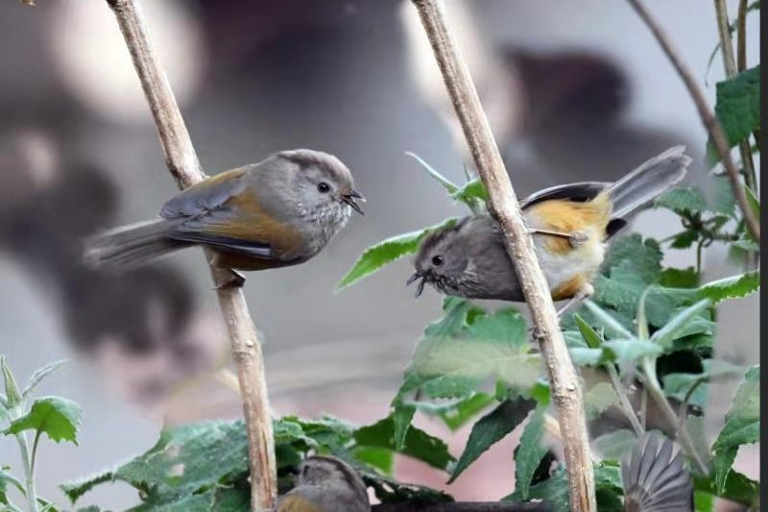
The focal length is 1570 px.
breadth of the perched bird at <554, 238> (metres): 0.048
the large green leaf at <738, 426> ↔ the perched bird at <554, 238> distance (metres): 0.109
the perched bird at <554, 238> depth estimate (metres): 0.641
